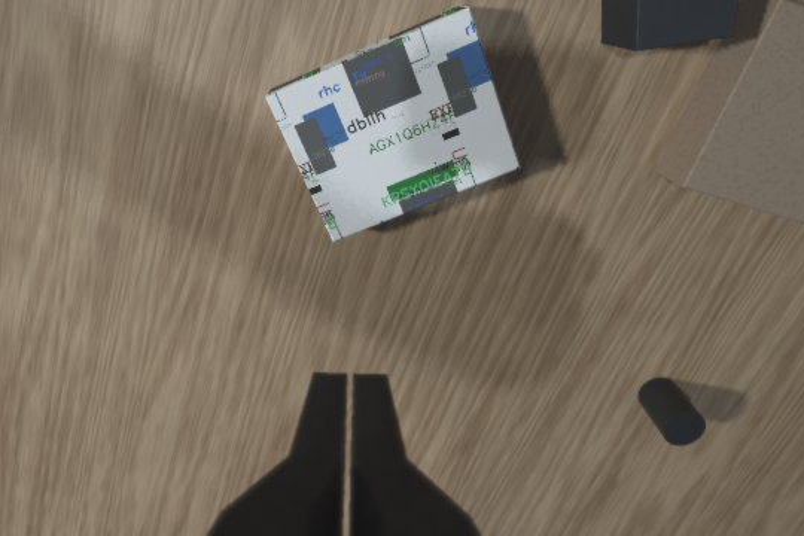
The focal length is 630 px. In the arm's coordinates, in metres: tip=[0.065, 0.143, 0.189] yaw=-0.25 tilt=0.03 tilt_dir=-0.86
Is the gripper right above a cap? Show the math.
Cap: pixel (672, 411)
Spot straight below the gripper: (346, 163)
Error right in the picture ≈ 0.169 m
Error up in the picture ≈ -0.126 m
Picture right, in the arm's axes = (cos(yaw), sin(yaw)) = (cos(-0.25), sin(-0.25)) = (0.969, -0.247)
Picture up, in the arm's axes = (-sin(yaw), cos(yaw)) = (0.247, 0.969)
Move = error right × picture right + error up × picture up = 0.169 × (0.969, -0.247) + (-0.126) × (0.247, 0.969) = (0.133, -0.164) m
Target = tip + move = (0.065, 0.143) + (0.133, -0.164) = (0.198, -0.021) m
Length of the move = √(0.133² + (-0.164)²) = 0.211 m
Lined up (within 0.02 m)? 0.211 ≥ 0.02, so no
